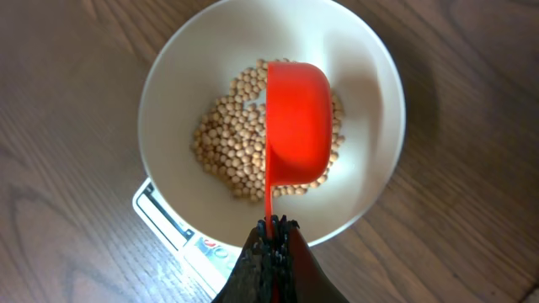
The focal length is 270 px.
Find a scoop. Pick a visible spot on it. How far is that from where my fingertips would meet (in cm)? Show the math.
Where the fingertips would meet: pixel (266, 250), depth ≈ 9.5 cm
Scoop: pixel (298, 93), depth ≈ 11.4 cm
Ahead = object depth - fingertip depth = 11.4 - 9.5 = 1.9 cm
Right of the fingertips ≈ 1.3 cm
Down from the fingertips ≈ -5.8 cm
Distance = √(ahead² + right² + down²) = √(1.9² + 1.3² + (-5.8)²) = 6.2 cm
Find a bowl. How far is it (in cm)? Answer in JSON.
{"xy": [309, 32], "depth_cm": 19.3}
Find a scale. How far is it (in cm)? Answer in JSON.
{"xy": [206, 257], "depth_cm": 25.2}
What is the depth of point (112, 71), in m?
0.312
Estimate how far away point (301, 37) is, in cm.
20.0
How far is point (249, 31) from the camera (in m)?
0.198
